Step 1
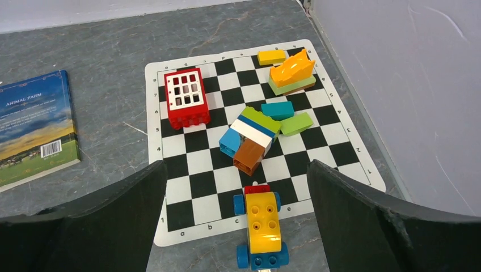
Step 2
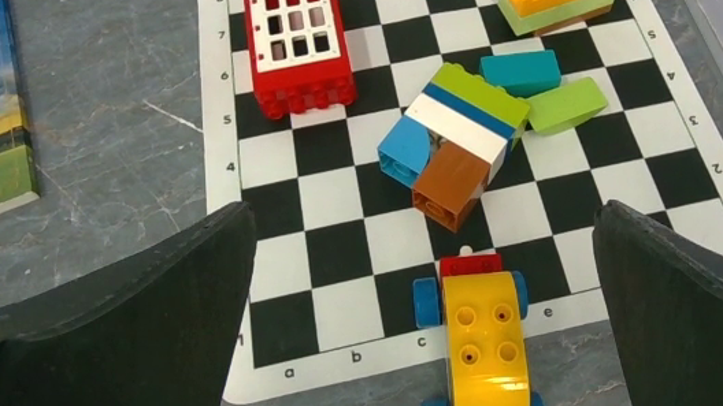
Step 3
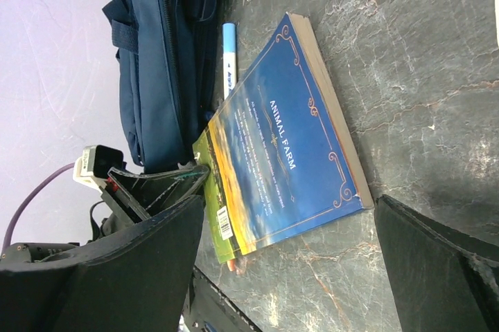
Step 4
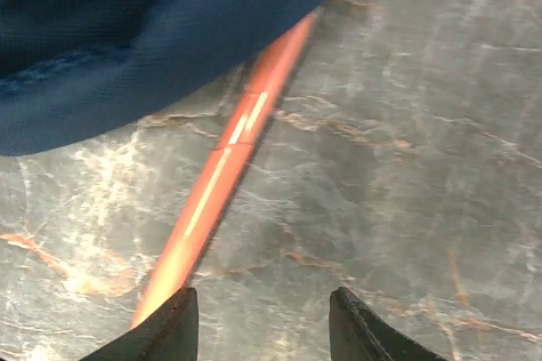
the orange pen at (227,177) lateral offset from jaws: Left by 1.2 centimeters
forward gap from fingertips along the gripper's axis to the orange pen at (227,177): 4.0 centimeters
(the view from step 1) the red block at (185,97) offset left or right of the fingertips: Left by 8.6 centimeters
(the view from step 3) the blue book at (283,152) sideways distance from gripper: Left by 0.4 centimeters
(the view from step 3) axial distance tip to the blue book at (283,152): 6.8 centimeters
